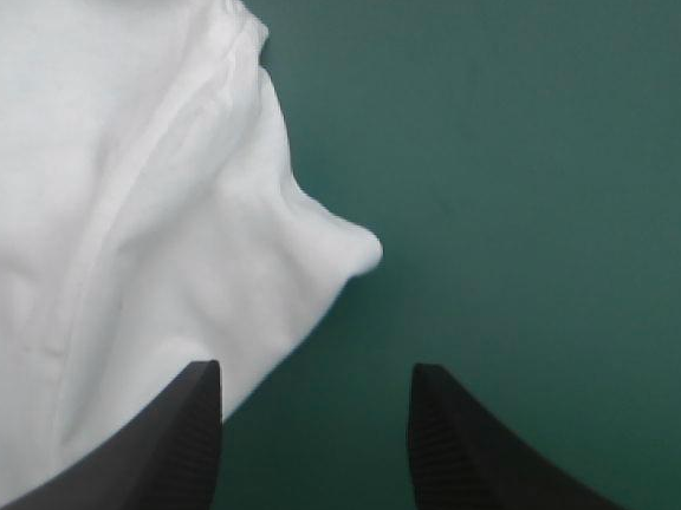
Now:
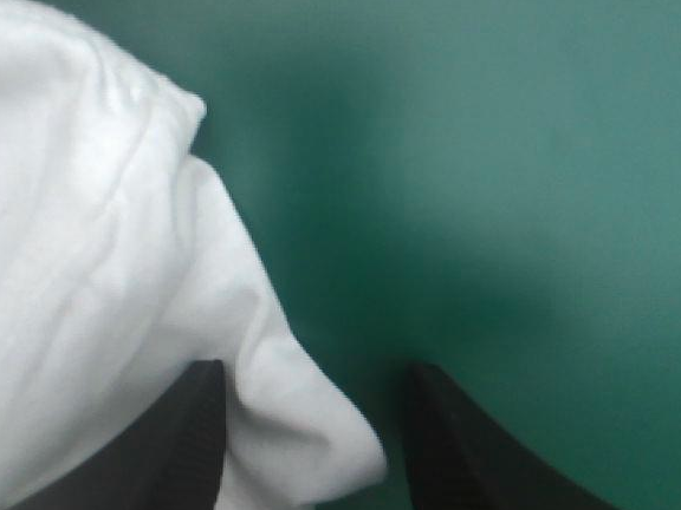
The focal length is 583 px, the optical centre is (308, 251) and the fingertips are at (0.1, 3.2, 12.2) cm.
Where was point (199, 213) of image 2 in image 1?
[258, 101]
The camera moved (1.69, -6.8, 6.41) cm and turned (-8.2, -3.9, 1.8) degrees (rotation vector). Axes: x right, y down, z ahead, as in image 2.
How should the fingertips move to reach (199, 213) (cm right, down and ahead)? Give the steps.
In image 1: (258, 101)
Lens distortion: small
Corrected for the turn = (258, 101) rotated by (8.2, 3.9, -1.8) degrees = (290, 10)
Shift in y = 10 - 213 = -203 px
Pixels from centre = 10 - 251 = -241 px
Depth = (focal length · move down - pixels from centre · move ahead) / shift = (583 · (-6.8) - (-241) · 6.41) / (-203) = (-3964.4 - (-1544.81)) / (-203) = -2419.59 / (-203) = 11.9 cm
Right of the camera = (x - centre x) · depth / focal length = (199 - 308) · 11.9 / 583 = -2.2 cm
Down from the camera = (y - centre y) · depth / focal length = (213 - 251) · 11.9 / 583 = -0.8 cm
From the fingertips = (right, down, depth) - fingertips = (-2.2, -0.8, 11.9) - (0.1, 3.2, 12.2) = (-2.3, -4.0, -0.3) cm
Would closing now pinch that exact spot? no
